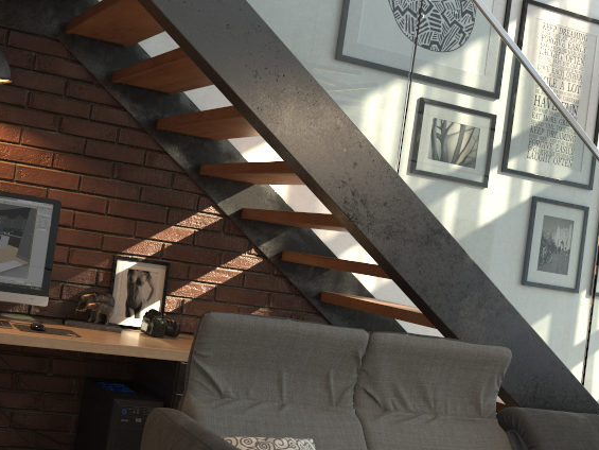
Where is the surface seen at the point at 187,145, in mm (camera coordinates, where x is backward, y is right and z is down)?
(-4448, -536, -377)

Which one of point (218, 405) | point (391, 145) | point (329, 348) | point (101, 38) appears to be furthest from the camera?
point (101, 38)

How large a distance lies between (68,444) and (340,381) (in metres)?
1.53

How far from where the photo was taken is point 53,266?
4183 mm

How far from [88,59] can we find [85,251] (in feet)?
2.87

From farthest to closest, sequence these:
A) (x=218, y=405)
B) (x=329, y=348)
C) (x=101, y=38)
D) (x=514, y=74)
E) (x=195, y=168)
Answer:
(x=195, y=168) → (x=101, y=38) → (x=514, y=74) → (x=329, y=348) → (x=218, y=405)

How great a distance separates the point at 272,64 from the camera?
3.32 meters

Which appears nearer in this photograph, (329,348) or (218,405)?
(218,405)

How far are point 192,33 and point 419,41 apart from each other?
3.16 ft

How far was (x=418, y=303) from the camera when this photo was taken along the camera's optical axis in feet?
12.2

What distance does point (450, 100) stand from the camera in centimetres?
374

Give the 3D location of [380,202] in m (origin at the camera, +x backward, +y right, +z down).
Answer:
(-3.55, 0.30, -0.09)

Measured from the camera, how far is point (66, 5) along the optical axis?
4141mm

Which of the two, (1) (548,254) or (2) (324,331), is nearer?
(2) (324,331)

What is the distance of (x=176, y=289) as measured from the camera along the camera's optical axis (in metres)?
4.47

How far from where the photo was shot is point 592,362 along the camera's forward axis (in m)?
4.13

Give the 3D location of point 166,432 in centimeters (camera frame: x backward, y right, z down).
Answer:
(-291, -41, 64)

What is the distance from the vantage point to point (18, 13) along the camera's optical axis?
404 cm

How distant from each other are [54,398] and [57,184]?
3.14ft

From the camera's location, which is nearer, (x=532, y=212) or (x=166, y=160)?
(x=532, y=212)

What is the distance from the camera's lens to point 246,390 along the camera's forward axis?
3209mm

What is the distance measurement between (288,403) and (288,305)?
59.1 inches

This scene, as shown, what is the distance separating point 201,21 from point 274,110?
0.41 m
